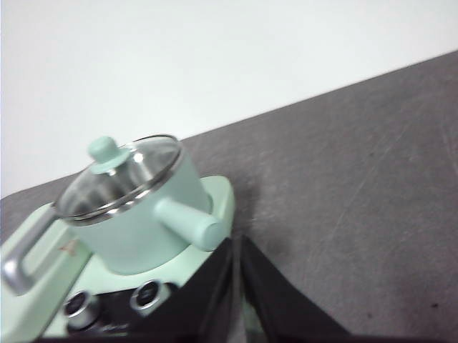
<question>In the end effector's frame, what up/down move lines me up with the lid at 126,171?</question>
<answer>You'd move 6.2 cm down.</answer>
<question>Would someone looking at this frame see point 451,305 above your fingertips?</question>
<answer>No.</answer>
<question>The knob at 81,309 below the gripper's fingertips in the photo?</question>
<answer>Yes.</answer>
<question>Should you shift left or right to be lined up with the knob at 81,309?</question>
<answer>I'm going with left.</answer>
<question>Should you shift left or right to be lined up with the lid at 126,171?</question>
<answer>I'm going with left.</answer>
